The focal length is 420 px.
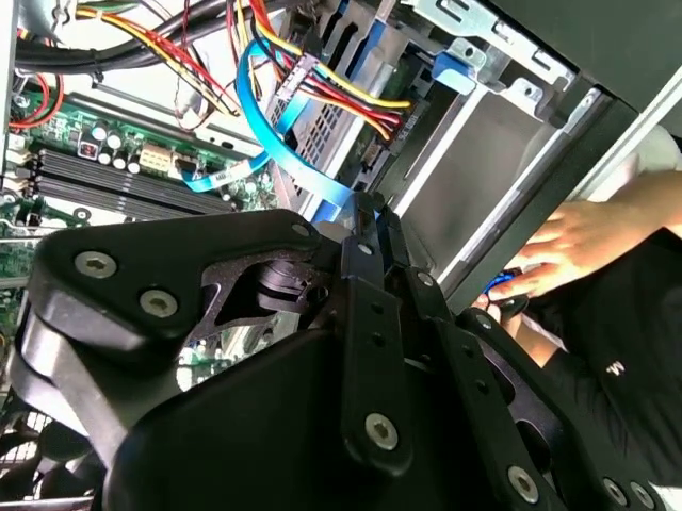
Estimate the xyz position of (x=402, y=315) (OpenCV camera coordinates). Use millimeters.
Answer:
(17, 17, 115)

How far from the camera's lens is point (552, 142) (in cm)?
18.5

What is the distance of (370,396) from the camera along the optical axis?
0.07 metres

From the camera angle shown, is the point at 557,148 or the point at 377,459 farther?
the point at 557,148

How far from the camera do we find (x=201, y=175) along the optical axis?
12.20 inches

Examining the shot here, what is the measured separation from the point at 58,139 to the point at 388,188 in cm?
22.3

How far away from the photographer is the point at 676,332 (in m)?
0.52

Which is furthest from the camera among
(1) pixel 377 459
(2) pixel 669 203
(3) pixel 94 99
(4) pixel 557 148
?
(2) pixel 669 203

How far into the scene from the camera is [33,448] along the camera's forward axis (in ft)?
1.02

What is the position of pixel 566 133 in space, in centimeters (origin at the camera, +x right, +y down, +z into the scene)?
(9.9, -5.3, 18.3)

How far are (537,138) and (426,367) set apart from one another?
0.15 metres

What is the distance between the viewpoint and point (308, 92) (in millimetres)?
155

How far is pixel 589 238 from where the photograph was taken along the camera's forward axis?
44.9 centimetres

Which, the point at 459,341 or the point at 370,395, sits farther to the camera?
the point at 459,341

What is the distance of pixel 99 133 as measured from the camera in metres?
0.27

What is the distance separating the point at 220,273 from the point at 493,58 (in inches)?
5.69

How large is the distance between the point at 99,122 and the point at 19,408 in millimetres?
229
